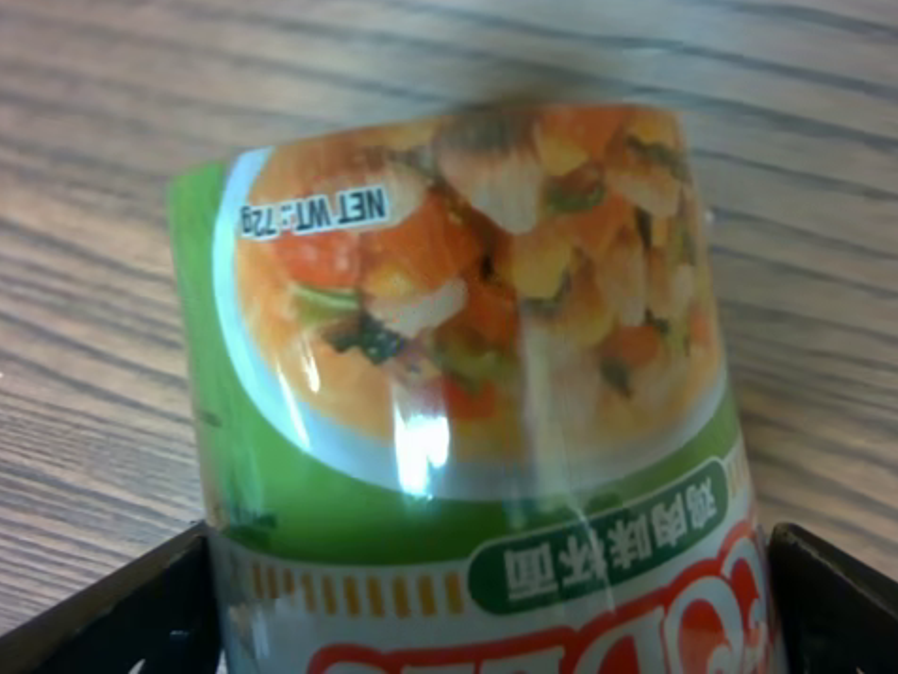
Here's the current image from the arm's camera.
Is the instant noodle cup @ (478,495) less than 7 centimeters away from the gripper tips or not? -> Yep
